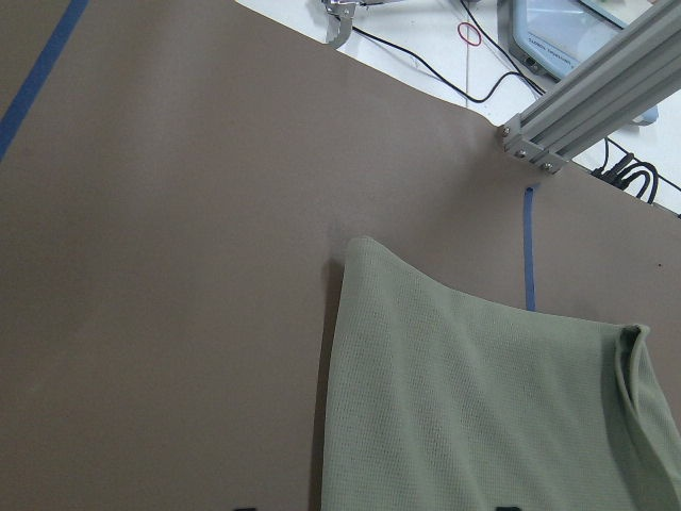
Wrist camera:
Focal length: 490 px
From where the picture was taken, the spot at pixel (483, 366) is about 37.4 centimeters away.
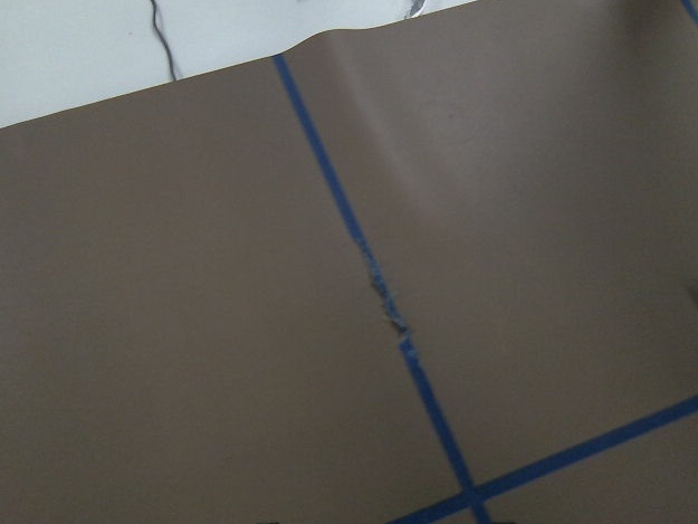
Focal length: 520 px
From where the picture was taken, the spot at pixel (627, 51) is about 48.2 centimeters away.
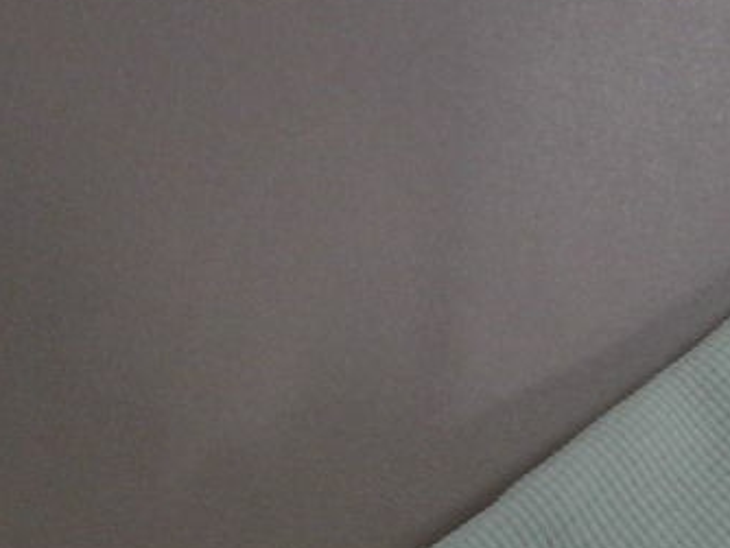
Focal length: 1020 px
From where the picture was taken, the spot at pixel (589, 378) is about 18.3 centimeters away.
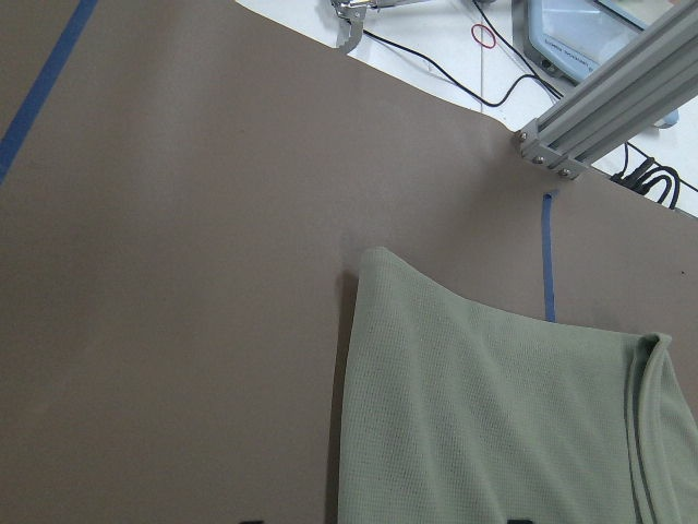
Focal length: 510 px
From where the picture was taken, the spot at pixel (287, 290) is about 32.8 centimeters away.
